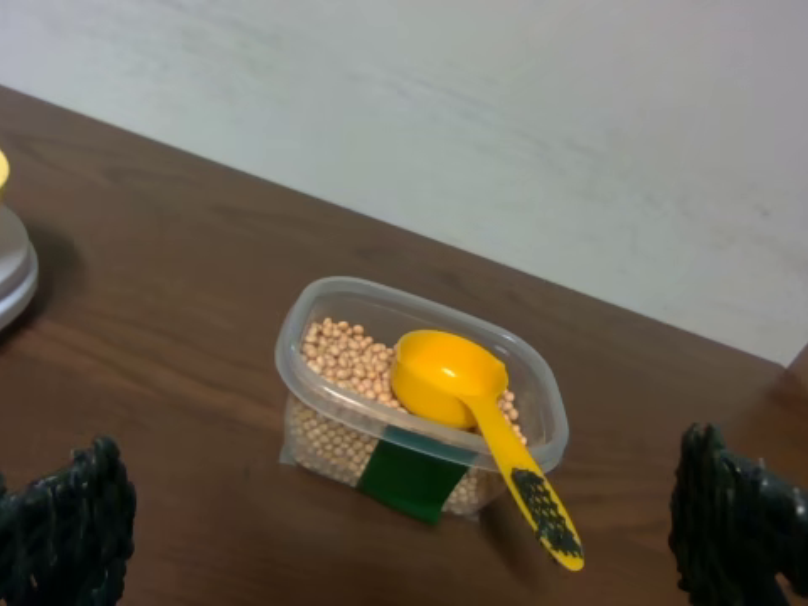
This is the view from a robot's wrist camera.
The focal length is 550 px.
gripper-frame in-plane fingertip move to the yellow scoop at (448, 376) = 3.1 centimetres to the right; 9.6 centimetres down
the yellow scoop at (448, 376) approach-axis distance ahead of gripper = 19.2 centimetres
